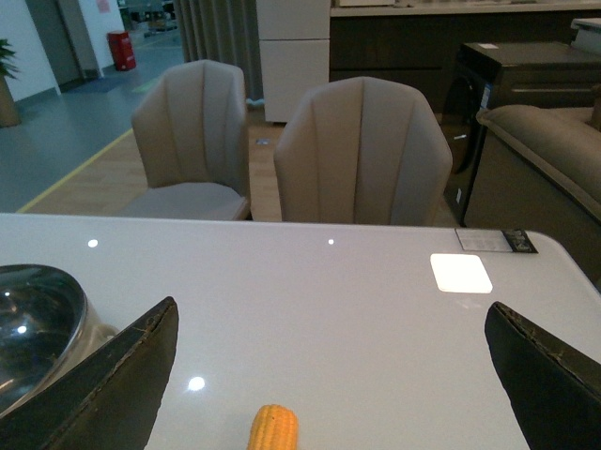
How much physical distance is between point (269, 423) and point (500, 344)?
1.082 feet

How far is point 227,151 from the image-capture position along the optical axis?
1.357m

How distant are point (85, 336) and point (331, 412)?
284mm

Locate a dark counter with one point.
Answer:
[526, 84]

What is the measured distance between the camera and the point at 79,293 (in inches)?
15.93

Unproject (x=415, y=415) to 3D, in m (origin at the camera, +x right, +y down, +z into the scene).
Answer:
(0.136, 0.221, 0.440)

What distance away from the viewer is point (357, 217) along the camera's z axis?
1157 mm

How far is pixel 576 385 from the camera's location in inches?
2.80

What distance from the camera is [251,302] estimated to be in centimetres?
60.6

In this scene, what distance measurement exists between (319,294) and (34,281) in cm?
39.4

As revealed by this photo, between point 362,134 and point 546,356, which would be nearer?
point 546,356

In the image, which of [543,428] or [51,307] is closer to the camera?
[543,428]

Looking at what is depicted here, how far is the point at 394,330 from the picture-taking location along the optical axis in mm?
554

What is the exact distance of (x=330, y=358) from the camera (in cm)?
51.1

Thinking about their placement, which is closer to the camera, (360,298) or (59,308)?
(59,308)

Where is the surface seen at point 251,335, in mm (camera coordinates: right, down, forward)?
(-73, 155, 548)

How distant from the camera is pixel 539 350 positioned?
0.262 feet

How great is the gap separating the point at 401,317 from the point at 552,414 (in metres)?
0.519
